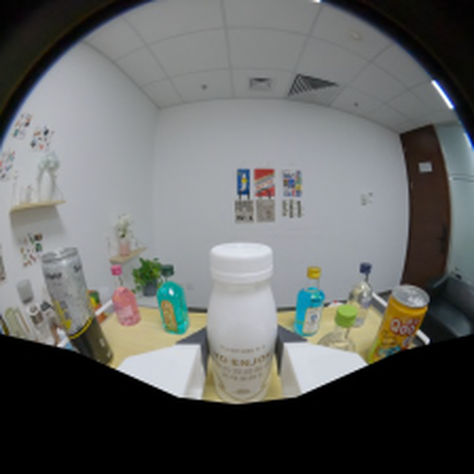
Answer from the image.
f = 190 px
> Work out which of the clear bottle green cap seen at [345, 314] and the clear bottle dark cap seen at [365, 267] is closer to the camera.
clear bottle green cap
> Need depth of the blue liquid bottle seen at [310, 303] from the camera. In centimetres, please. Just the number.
21.2
